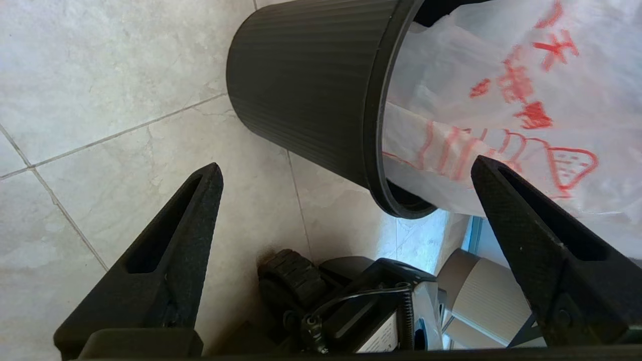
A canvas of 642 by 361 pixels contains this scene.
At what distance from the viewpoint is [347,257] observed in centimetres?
65.9

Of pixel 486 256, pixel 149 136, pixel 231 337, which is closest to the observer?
pixel 149 136

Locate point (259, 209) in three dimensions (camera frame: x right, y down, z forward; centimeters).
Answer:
(-9.6, 4.1, 52.7)

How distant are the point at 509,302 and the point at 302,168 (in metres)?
0.939

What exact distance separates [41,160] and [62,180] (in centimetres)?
2.6

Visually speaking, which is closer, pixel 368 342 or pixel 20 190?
pixel 20 190

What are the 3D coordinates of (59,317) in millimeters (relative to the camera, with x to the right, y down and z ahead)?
(-297, 154, 374)

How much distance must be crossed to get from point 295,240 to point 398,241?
393 millimetres

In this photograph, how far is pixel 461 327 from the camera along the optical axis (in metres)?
1.188

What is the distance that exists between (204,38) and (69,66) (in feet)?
0.462

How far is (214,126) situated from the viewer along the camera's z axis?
0.432 m

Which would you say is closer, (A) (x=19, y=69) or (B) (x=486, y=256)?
(A) (x=19, y=69)

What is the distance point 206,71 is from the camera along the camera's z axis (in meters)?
0.402

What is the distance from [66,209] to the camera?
0.347 metres

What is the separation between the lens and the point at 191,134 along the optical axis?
0.414 meters

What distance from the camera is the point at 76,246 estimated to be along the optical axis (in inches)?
14.34

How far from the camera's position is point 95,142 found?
0.346m

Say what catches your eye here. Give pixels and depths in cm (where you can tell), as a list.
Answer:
- black bin [301,80]: 30.2 cm
- new bag [502,100]
